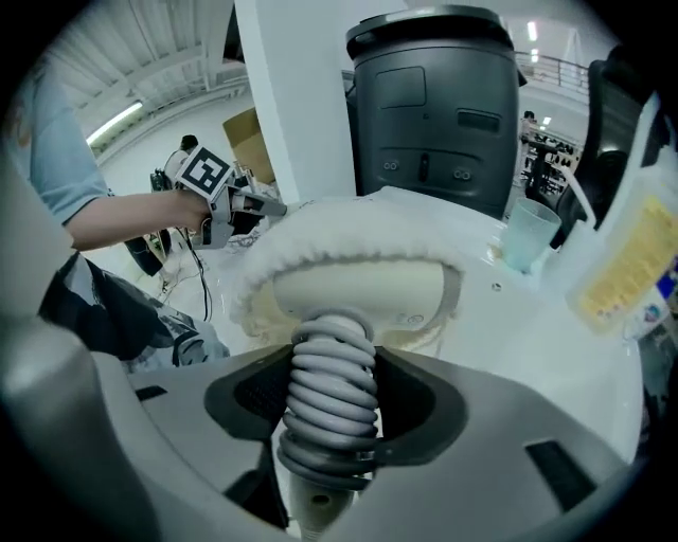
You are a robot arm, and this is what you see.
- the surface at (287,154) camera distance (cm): 39.1
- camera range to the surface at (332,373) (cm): 8.2
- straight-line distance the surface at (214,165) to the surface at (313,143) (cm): 36.3
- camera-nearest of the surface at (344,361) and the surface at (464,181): surface at (344,361)
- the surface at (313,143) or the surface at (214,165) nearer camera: surface at (214,165)
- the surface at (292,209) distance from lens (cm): 30.2
